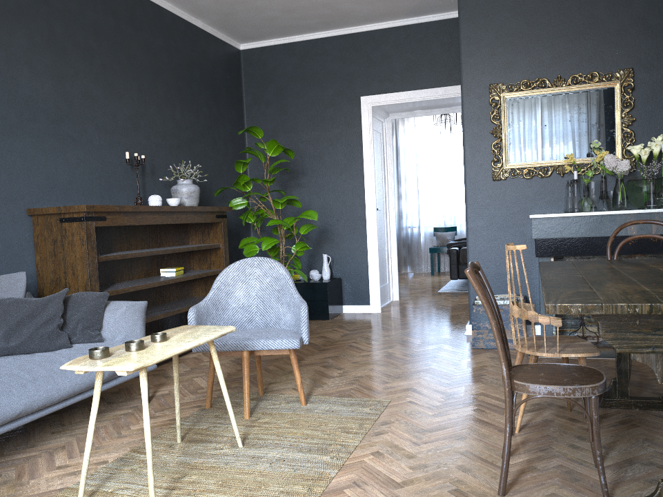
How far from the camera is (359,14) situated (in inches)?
236

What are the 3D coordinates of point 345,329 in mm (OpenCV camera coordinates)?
(126, 741, 5610)

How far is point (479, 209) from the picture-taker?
502 centimetres

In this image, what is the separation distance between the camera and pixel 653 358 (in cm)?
188

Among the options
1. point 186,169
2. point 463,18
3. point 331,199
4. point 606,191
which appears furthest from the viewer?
point 331,199

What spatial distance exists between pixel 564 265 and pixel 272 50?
15.3ft

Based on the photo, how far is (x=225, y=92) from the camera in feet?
21.2

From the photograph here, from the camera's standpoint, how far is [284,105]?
671 centimetres

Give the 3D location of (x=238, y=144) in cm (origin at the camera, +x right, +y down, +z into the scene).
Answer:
(-102, -114, 670)

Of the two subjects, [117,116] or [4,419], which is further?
[117,116]

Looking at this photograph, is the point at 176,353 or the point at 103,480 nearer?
the point at 176,353

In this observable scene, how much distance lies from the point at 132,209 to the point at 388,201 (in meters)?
3.79

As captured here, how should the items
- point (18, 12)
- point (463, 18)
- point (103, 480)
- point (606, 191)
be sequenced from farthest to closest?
point (463, 18) → point (606, 191) → point (18, 12) → point (103, 480)

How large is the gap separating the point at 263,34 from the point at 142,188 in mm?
2443

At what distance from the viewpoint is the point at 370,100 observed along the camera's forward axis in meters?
6.37

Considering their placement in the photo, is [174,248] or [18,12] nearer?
[18,12]

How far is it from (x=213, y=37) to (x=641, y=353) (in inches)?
215

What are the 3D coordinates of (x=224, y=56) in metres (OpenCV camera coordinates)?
(-1.13, -2.02, 6.47)

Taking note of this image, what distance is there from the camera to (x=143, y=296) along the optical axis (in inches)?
193

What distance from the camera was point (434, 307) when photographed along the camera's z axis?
21.8ft

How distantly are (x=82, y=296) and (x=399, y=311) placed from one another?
3.79 metres

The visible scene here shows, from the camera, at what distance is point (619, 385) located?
303 cm

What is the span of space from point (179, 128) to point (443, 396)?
354cm
